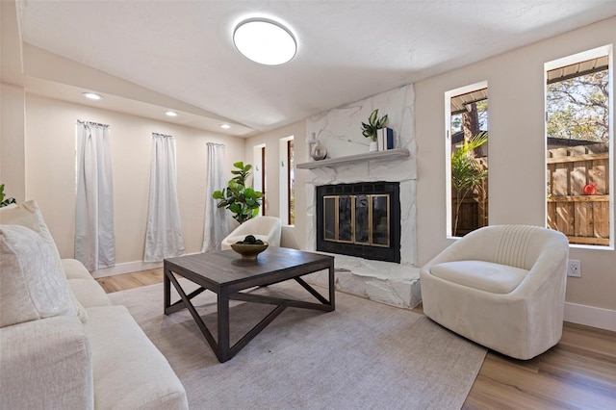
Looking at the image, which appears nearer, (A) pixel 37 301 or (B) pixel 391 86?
(A) pixel 37 301

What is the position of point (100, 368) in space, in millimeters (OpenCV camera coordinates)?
(-661, 520, 886)

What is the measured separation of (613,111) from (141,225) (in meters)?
5.31

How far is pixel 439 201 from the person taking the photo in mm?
2941

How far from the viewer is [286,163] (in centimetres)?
493

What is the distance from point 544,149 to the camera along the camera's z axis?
7.58ft

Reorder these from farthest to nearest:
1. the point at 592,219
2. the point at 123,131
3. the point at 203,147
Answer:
the point at 203,147 > the point at 123,131 > the point at 592,219

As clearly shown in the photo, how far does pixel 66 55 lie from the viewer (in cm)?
307

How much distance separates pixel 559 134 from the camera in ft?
8.77

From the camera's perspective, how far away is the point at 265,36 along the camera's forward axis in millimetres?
2434

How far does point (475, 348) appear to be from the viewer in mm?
1817

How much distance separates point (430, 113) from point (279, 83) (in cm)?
176

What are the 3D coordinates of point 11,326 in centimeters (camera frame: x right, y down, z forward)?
(-77, 32, 73)

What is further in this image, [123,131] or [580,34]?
[123,131]

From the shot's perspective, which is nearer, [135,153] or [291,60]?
[291,60]

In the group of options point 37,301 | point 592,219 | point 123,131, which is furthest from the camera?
point 123,131

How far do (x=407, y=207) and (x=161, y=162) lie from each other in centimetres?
368

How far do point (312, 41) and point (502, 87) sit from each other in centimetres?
179

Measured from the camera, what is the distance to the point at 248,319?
2.32m

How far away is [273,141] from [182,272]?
3.28 meters

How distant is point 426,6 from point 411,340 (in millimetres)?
2427

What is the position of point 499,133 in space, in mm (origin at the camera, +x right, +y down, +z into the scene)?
(1747, -656, 2543)

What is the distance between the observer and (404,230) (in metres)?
3.20
